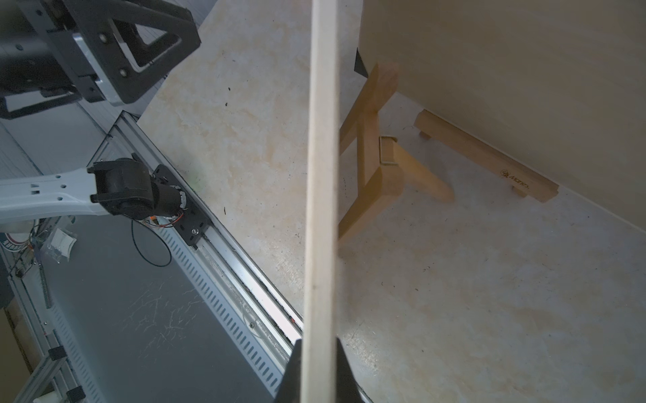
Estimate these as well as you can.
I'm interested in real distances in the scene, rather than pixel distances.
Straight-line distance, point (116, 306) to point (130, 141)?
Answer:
0.378 m.
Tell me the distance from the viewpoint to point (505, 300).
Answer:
0.316 m.
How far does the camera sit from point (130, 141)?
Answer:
0.574 m.
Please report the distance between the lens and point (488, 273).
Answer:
0.326 m.
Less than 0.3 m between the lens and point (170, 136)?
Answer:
No.
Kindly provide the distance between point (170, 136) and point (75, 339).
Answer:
0.523 m.
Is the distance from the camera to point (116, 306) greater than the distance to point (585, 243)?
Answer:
Yes.
